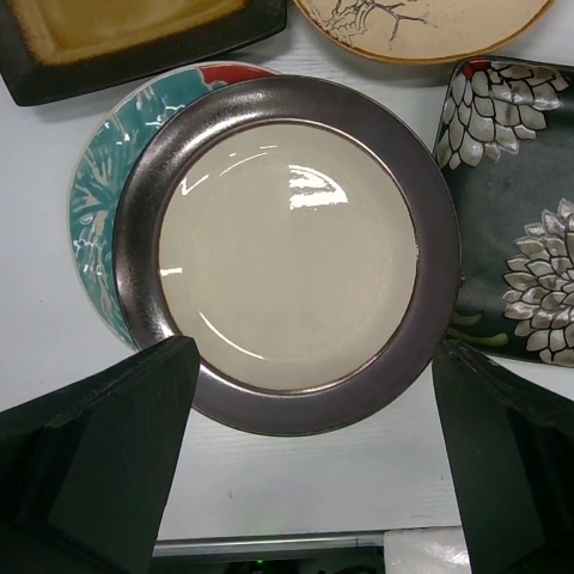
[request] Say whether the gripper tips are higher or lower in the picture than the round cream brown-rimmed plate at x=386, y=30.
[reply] lower
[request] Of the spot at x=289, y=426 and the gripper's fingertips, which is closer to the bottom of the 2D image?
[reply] the spot at x=289, y=426
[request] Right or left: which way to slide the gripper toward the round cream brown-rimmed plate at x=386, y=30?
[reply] right
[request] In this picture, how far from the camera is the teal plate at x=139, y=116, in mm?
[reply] 306mm
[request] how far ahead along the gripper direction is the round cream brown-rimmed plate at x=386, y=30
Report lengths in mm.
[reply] 247mm
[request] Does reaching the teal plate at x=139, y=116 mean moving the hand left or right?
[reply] left
